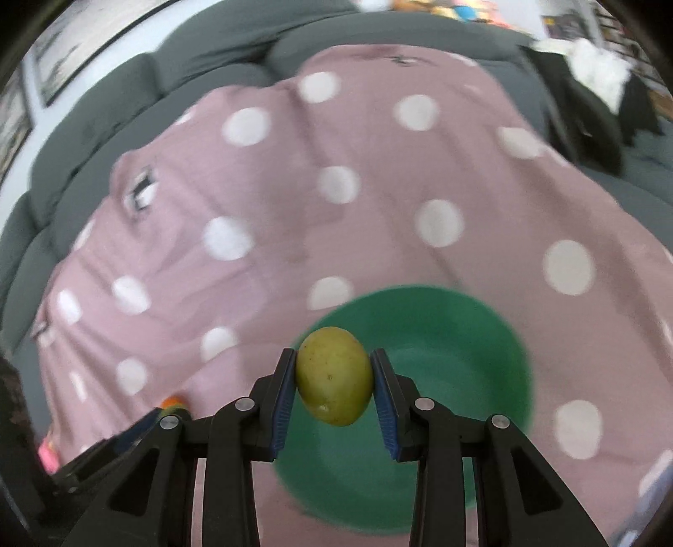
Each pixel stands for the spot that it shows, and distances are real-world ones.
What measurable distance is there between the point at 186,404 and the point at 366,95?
0.568 m

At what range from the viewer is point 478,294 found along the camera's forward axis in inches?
11.18

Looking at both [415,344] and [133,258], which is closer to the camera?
[415,344]

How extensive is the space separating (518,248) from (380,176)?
22.8 centimetres

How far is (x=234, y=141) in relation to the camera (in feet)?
1.026

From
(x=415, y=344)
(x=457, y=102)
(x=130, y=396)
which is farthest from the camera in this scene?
(x=130, y=396)

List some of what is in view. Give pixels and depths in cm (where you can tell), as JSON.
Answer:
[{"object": "yellow-green mango", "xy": [335, 375], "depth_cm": 9.6}, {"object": "grey sofa", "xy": [126, 110]}, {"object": "open bowl", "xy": [463, 358], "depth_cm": 21.8}]

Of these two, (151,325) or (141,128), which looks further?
(141,128)

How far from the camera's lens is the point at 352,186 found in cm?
39.5

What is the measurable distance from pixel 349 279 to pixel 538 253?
27.0cm

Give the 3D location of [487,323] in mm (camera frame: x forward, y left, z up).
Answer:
(181, -121, -28)

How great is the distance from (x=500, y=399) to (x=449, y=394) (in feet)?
0.172

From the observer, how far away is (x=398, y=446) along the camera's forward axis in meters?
0.064

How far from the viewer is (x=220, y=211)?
0.334m

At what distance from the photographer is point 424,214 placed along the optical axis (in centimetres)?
34.2

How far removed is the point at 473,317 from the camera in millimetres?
194

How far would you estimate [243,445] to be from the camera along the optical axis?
0.060 meters

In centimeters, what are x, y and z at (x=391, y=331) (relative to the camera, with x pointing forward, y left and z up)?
(25.7, -5.7, -4.3)
